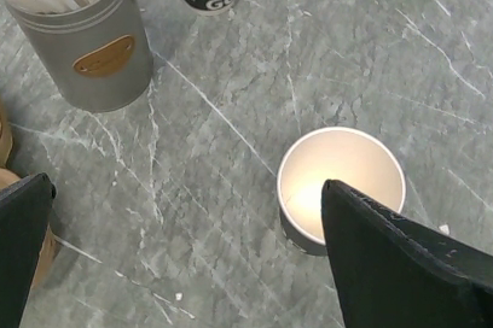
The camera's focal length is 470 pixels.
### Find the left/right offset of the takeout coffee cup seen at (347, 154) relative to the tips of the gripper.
Right by 0.114 meters

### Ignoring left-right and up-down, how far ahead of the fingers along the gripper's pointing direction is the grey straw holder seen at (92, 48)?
0.218 meters

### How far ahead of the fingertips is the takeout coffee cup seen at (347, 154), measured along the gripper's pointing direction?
0.136 meters

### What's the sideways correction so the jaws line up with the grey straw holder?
Left by 0.088 meters

